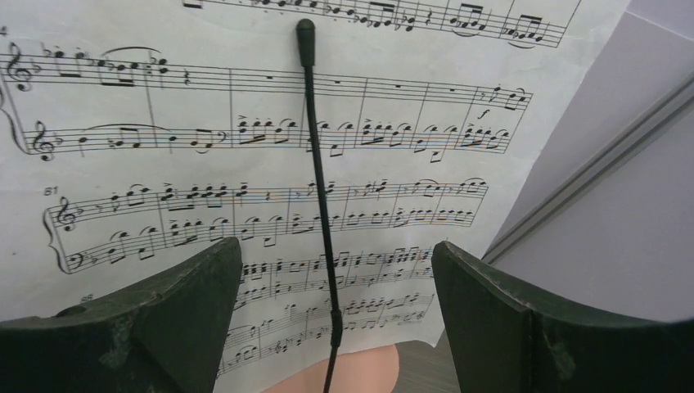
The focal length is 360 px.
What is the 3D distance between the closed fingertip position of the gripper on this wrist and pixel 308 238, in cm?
1.6

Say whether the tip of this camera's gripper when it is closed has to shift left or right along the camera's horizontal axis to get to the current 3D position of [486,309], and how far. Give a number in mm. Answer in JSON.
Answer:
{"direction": "right", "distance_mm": 41}

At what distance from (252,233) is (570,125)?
64.3cm

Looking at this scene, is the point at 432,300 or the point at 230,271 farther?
the point at 432,300

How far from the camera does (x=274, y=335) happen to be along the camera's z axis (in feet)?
0.61

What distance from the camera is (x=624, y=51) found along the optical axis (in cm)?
50.8

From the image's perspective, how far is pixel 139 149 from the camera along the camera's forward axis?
0.12 meters

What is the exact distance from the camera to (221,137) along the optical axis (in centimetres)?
12.4

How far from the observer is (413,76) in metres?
0.13

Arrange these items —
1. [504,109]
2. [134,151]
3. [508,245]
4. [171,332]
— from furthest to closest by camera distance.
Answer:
1. [508,245]
2. [504,109]
3. [134,151]
4. [171,332]

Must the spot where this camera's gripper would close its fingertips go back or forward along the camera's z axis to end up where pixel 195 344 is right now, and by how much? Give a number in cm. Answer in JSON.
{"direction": "back", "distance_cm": 4.9}

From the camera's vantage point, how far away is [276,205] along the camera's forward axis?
0.479 ft

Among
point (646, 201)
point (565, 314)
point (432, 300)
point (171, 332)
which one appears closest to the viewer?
point (565, 314)

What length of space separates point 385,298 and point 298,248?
0.07 metres

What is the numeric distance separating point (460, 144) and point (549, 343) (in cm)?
10.1

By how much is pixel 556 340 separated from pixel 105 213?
0.443 feet

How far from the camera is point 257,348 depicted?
18.4cm

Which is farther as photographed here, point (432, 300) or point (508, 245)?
point (508, 245)

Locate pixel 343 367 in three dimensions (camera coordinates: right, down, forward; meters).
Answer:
(0.000, 0.102, 0.216)

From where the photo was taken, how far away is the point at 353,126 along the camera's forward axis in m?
0.14

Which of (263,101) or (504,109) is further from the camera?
(504,109)

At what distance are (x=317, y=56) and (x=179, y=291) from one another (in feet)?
0.27

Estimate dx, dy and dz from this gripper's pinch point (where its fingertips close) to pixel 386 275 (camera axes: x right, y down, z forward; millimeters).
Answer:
(27, 22, 40)

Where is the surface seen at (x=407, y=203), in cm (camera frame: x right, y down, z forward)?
(3.0, 0.1, 16.5)

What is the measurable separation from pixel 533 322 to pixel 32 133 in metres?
0.14

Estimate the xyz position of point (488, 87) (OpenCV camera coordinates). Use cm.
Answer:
(5.6, -4.4, 13.6)

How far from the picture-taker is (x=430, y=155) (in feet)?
0.50
